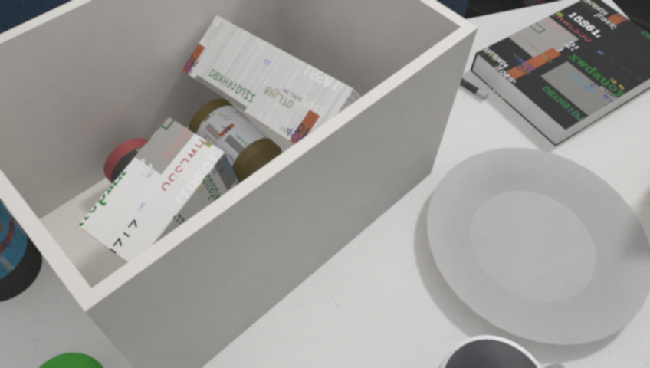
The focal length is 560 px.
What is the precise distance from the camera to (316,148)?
412 mm

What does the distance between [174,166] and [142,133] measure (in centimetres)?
17.5

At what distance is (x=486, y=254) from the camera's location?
604 millimetres

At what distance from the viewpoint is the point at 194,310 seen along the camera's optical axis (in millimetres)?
438

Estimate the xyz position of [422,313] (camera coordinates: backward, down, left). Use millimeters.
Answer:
(-569, 131, -99)

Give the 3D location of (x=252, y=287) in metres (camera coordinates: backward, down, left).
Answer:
(-0.494, 0.091, 0.064)

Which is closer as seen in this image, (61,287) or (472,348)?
(472,348)

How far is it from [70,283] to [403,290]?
34.2 cm

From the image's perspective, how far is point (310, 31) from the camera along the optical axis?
667 millimetres

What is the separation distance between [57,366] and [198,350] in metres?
0.115

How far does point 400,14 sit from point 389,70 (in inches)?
2.98

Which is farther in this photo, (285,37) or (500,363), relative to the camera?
(285,37)

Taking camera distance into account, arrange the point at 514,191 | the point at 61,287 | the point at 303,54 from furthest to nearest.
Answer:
the point at 303,54, the point at 514,191, the point at 61,287

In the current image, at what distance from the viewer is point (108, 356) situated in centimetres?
53.5

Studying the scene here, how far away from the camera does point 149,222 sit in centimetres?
47.5

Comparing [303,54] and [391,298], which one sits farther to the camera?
[303,54]

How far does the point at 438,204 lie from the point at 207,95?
1.001 feet

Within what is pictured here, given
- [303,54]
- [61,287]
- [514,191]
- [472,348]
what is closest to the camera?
[472,348]

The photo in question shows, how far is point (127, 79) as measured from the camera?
1.890ft

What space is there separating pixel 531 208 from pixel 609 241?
0.087m

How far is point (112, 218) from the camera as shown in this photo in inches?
18.77

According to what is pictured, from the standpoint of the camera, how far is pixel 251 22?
65.6 cm

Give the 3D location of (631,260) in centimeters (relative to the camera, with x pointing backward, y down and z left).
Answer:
(-59.3, 8.1, -32.5)
